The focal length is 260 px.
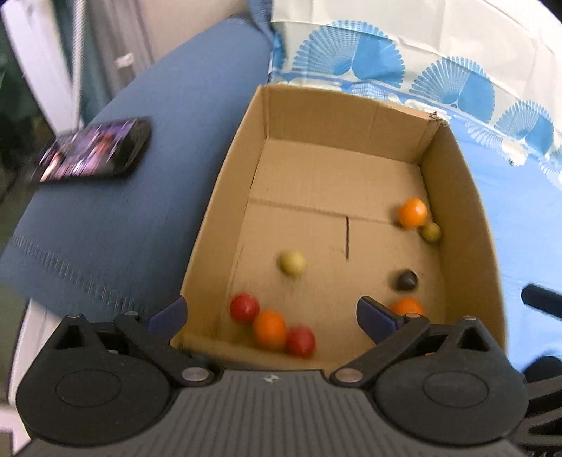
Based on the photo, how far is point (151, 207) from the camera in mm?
211

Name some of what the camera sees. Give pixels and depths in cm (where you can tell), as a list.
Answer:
- pale yellow ball (292, 263): 27.7 cm
- soft blue bedcover (520, 218)
- open brown cardboard box (460, 197): 26.4 cm
- dark blue cushion (148, 197): 21.0 cm
- round orange fruit (413, 212): 30.6 cm
- black phone (97, 151): 19.4 cm

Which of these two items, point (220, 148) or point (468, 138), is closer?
point (220, 148)

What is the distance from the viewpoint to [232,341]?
0.25m

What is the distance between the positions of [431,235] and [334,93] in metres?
0.23

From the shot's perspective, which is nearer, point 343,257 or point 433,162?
point 343,257

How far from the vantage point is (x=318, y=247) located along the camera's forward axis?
312 millimetres

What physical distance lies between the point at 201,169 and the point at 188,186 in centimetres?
2.9

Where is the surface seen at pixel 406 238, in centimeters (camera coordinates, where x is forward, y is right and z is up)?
(31.6, 17.6, -0.3)

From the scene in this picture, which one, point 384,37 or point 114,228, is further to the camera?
point 384,37

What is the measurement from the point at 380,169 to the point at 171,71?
35.1 centimetres

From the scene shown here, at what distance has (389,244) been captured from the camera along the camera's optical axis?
1.025 ft

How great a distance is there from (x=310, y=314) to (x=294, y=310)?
0.059ft

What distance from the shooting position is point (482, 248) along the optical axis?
0.21m

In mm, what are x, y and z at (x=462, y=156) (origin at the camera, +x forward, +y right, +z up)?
(262, 243, 102)

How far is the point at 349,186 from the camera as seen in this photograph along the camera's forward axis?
357 millimetres

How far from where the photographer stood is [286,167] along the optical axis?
0.37 m

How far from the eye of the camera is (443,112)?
1.660 ft
